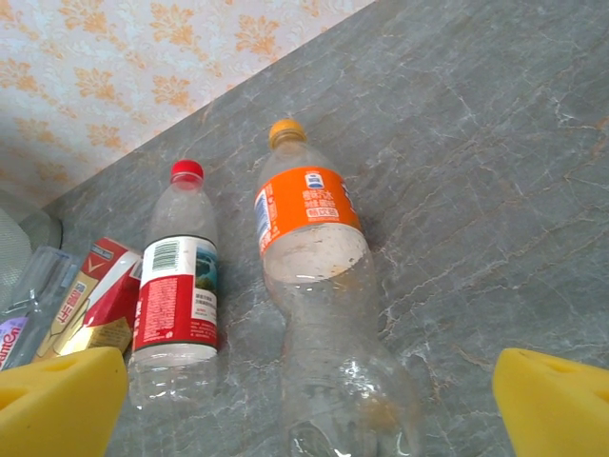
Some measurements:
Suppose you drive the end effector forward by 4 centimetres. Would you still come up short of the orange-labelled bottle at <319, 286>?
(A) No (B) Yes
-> B
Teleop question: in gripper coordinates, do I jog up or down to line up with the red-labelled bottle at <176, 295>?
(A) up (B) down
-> B
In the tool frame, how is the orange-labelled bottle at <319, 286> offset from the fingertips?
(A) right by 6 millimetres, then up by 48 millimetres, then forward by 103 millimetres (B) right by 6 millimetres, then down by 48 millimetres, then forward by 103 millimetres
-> B
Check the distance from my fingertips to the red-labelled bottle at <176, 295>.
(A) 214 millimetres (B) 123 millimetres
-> A
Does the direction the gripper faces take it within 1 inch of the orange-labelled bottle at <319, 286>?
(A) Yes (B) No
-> B
